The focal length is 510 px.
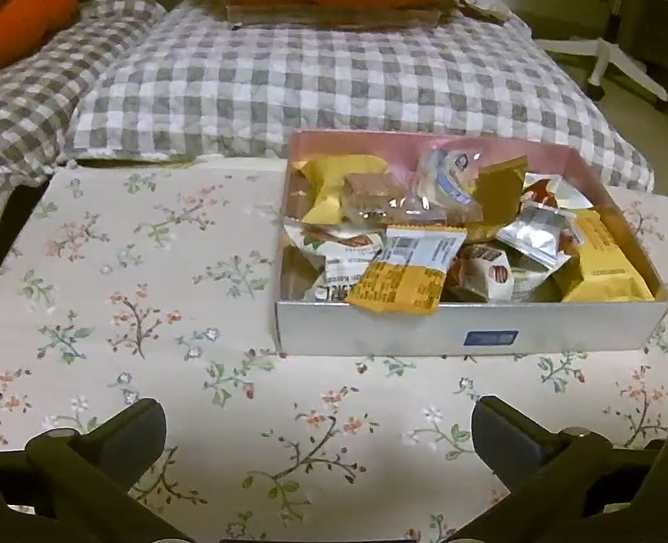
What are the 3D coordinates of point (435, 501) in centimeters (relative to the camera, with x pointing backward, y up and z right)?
(-22.8, -11.3, 5.0)

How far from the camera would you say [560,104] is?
1.443ft

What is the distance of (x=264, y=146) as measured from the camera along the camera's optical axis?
43.8 cm

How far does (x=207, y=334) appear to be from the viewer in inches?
11.64

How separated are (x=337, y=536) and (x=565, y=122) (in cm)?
41.0

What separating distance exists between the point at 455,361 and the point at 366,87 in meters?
0.260

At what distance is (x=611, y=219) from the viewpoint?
33.9cm

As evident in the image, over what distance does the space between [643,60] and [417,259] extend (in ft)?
7.089

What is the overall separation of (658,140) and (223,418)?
154.1cm

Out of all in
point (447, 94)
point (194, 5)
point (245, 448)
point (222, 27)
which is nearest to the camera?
point (245, 448)

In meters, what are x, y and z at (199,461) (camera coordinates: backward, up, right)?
(-0.236, -0.096, -0.068)

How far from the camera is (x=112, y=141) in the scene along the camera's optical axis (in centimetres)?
40.3

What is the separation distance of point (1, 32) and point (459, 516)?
0.631m

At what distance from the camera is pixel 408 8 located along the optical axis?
20.33 inches

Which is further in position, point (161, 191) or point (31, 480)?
point (161, 191)

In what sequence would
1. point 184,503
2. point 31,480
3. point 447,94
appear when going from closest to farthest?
point 31,480
point 184,503
point 447,94

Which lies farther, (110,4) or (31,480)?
(110,4)

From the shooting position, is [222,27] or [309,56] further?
[222,27]

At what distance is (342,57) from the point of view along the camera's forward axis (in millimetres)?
447

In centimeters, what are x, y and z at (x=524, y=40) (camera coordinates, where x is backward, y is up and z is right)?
(-58.0, 30.2, 25.0)

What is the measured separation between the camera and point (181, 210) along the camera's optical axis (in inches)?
14.85

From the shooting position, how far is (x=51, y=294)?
0.306 m

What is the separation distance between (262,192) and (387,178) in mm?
124
